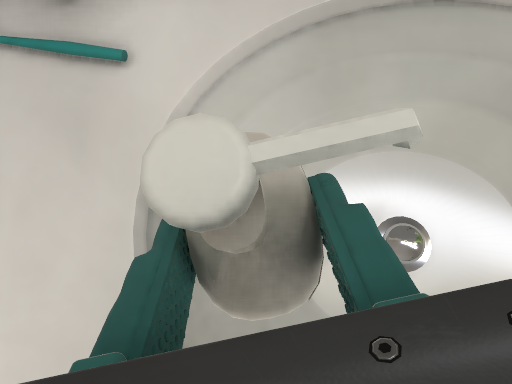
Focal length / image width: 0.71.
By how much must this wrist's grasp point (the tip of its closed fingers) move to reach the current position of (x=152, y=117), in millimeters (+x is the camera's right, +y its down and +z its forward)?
(-76, -64, 123)

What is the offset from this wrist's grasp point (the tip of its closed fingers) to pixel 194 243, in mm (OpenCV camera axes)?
(-19, 9, -28)

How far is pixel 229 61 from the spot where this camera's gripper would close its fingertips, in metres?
0.176

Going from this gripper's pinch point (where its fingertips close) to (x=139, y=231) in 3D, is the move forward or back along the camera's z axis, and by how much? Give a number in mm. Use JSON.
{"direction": "forward", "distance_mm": 114}

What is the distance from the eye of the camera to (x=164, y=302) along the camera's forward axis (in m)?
0.105

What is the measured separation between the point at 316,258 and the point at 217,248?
43 millimetres

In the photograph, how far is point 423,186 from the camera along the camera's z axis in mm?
362

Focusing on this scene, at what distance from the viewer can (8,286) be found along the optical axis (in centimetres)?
26.2

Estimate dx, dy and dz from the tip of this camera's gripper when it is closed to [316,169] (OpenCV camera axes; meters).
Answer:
(0.063, -0.031, 0.221)

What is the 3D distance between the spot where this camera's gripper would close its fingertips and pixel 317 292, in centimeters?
22.5

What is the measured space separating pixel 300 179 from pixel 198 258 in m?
0.045

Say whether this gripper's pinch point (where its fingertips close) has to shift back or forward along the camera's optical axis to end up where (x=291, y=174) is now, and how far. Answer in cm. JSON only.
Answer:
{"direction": "back", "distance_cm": 2.5}

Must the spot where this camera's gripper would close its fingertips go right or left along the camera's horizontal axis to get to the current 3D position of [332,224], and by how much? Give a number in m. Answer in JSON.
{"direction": "right", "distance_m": 0.025}

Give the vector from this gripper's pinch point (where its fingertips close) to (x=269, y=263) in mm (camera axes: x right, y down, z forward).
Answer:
(6, 13, -41)

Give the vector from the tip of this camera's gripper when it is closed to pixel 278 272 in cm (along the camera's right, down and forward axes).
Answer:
(0.9, 1.7, -3.8)

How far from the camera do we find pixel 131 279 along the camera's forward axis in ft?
0.369

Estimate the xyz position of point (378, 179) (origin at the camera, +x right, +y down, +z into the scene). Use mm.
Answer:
(123, -13, 369)

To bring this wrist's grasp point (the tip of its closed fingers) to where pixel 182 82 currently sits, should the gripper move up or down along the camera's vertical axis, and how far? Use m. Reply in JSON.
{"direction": "up", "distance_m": 0.091}

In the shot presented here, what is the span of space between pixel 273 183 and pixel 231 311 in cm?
4.7

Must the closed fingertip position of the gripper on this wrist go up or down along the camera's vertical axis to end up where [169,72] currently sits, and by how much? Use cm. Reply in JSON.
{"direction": "up", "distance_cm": 10.0}
